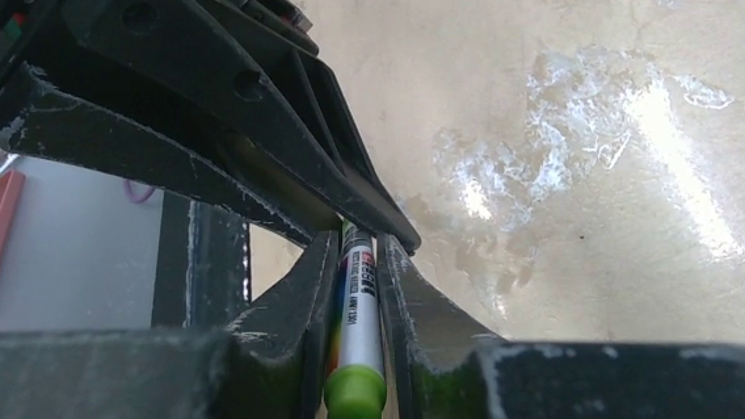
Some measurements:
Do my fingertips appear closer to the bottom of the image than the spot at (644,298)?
no
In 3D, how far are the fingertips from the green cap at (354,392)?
7 centimetres
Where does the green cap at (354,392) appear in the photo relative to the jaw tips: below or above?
below
